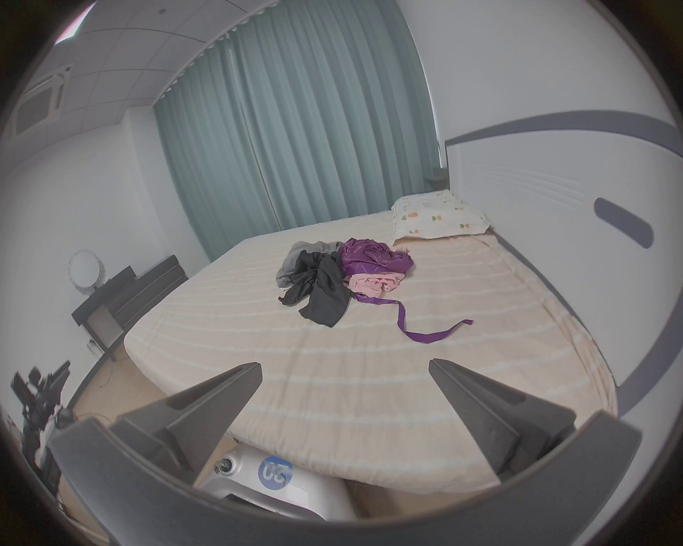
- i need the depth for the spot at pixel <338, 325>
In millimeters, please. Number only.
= 477
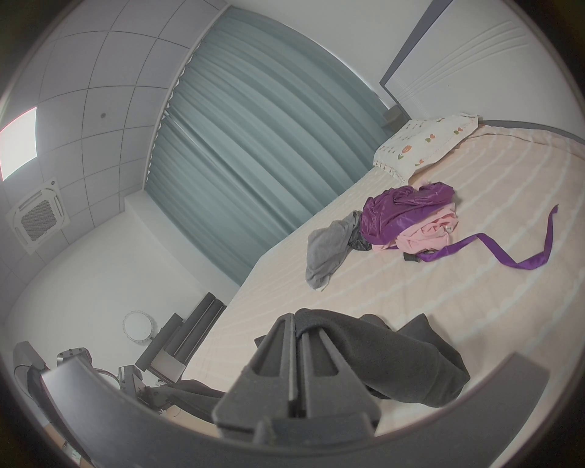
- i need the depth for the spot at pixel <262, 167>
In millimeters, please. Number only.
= 1619
